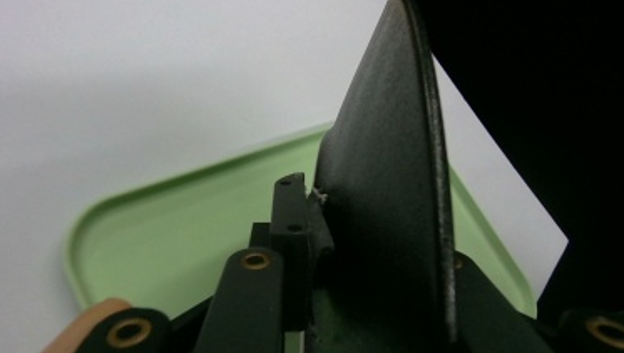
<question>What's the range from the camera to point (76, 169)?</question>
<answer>Maybe 218 millimeters.</answer>
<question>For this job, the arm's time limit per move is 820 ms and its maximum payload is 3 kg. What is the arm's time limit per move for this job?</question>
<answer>The time limit per move is 820 ms.</answer>
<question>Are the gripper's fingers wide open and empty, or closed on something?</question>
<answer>Closed on something</answer>
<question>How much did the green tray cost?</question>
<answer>The photo can't show what the green tray cost, so I can't tell.</answer>
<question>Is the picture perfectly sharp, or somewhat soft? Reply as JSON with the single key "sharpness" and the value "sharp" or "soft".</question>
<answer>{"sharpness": "soft"}</answer>
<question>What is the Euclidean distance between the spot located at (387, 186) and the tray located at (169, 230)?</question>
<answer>Straight line: 195 millimeters.</answer>
